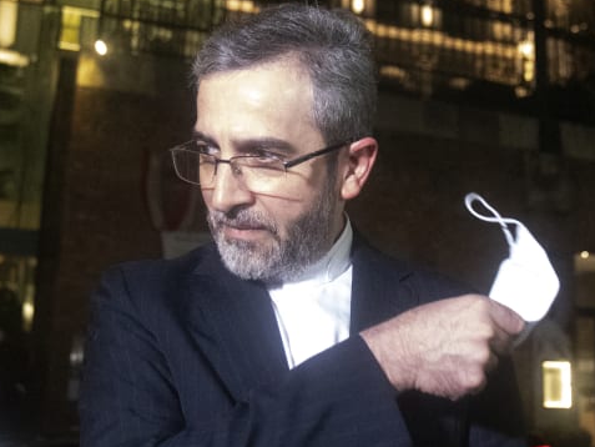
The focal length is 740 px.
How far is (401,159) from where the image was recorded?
473 inches

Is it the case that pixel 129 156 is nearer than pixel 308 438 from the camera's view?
No

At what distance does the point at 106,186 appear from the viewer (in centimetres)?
989

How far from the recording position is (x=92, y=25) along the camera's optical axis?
1064cm

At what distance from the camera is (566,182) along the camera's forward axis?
13138mm

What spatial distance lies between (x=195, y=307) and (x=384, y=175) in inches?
417

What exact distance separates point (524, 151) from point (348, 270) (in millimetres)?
12193

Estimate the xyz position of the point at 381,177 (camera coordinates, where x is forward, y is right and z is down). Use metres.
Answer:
(11.67, 1.20, -0.67)

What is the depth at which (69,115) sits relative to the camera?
10297 millimetres

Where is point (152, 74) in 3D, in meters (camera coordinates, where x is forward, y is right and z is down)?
(10.49, -2.07, -2.13)

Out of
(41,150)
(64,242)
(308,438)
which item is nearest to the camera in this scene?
(308,438)

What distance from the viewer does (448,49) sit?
13186 millimetres

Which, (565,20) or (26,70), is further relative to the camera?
(565,20)

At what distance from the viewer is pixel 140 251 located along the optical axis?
387 inches

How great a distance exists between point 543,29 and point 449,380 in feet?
46.1

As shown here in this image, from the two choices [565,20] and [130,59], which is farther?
[565,20]

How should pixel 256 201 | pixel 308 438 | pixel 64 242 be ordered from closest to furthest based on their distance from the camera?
1. pixel 308 438
2. pixel 256 201
3. pixel 64 242

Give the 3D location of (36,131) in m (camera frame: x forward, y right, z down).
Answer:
(11.35, -4.14, -1.48)

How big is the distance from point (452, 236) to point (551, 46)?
14.5 ft

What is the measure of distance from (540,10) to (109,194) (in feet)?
28.1

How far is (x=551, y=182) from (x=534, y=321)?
41.4ft

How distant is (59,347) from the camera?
30.1 ft

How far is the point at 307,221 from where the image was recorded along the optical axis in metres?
1.37
